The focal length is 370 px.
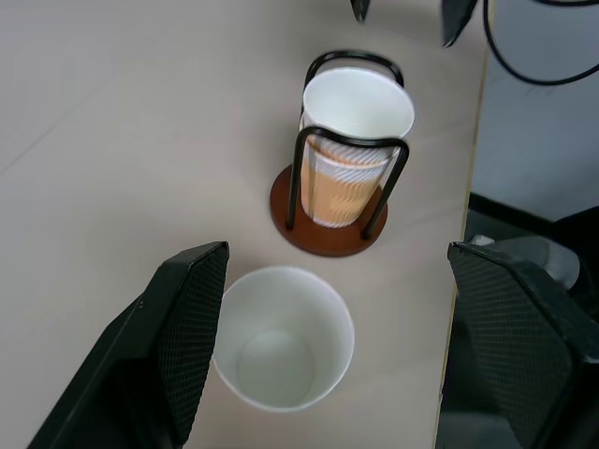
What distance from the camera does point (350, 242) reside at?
309 mm

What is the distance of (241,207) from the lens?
1.076 ft

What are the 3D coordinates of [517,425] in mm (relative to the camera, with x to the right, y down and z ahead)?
(43, 40, 72)

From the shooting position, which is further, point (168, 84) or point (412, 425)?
point (168, 84)

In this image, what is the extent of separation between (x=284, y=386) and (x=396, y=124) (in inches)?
7.65

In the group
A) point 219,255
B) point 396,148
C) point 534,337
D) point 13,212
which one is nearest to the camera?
point 534,337

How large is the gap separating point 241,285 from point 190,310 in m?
0.13

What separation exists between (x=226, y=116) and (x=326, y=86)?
16.3 cm

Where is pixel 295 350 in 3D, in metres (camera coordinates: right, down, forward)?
(-0.003, 0.088, 0.262)

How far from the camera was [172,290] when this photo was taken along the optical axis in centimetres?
7.1

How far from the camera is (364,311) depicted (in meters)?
0.29

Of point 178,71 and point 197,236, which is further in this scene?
point 178,71

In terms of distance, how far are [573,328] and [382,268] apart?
25.0 cm

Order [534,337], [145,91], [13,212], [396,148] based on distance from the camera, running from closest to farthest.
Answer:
[534,337] → [396,148] → [13,212] → [145,91]

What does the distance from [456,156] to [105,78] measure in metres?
0.39

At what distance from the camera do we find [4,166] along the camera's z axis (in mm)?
325

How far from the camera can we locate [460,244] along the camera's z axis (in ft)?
0.33

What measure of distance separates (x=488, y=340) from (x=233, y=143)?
32.2 cm

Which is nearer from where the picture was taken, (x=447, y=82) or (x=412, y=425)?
(x=412, y=425)

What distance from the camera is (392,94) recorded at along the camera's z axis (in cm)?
25.3

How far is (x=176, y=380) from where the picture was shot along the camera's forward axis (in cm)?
6.8

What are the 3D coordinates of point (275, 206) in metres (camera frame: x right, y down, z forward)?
(-0.021, -0.017, 0.322)

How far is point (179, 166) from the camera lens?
0.34 metres
